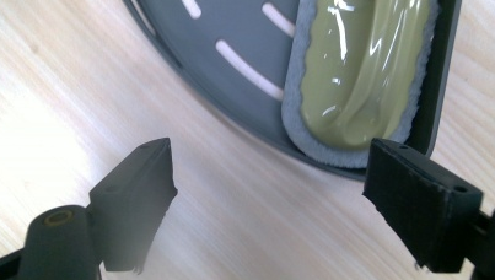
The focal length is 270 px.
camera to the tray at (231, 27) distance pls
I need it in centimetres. 18.2 cm.
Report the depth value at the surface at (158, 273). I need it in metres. 0.205 m.
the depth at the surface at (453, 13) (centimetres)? 14.0 cm.
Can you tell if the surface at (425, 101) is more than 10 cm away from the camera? Yep.
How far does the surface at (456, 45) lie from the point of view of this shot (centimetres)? 17.8 cm.
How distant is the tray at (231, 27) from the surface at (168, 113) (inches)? 2.9 in.
